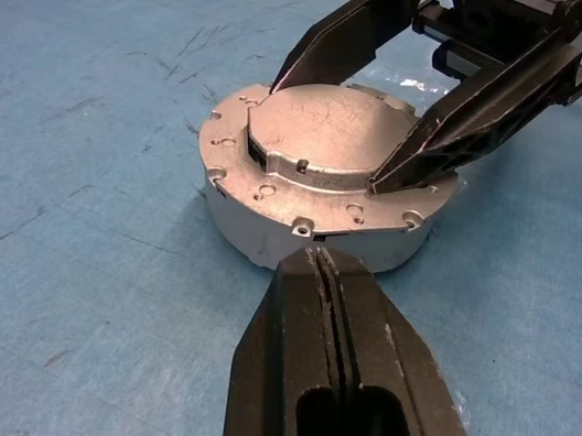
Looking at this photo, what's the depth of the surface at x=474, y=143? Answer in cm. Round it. ~14 centimeters
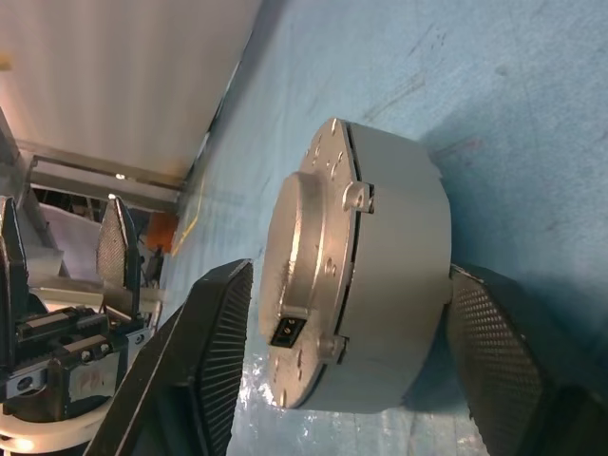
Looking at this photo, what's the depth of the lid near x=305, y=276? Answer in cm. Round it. ~10 centimeters
